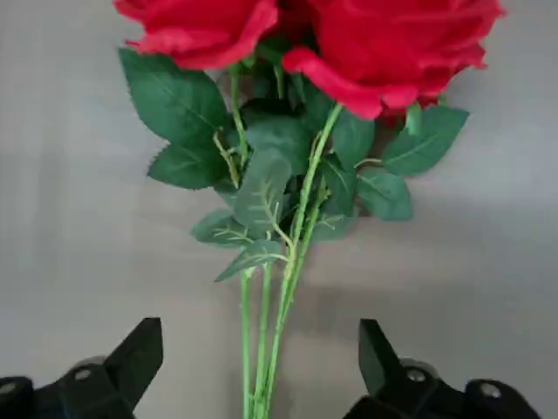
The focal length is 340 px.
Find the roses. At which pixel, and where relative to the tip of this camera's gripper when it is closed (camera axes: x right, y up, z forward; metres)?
(304,39), offset (0.019, 0.131, -0.002)

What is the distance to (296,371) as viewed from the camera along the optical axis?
272mm

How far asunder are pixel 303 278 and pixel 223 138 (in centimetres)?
12.4

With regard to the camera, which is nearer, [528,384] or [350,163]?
[350,163]

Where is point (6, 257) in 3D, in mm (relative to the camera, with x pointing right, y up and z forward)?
(-228, -36, 279)

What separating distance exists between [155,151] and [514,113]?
0.262m

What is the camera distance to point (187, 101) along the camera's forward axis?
17.3cm

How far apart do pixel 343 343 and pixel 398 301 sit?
0.054 meters

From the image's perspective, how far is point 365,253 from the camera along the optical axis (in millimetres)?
256

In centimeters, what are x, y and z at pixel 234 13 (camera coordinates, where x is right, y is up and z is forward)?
(-1.8, 7.9, 13.2)

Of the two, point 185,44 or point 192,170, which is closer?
point 185,44

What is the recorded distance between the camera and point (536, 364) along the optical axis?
25.7cm

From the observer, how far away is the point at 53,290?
0.279 m

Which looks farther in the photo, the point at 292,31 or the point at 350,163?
the point at 350,163

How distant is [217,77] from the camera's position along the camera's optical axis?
0.801 feet

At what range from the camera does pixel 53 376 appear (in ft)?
0.952

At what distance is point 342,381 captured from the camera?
0.887 ft

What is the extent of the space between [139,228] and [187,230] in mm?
39
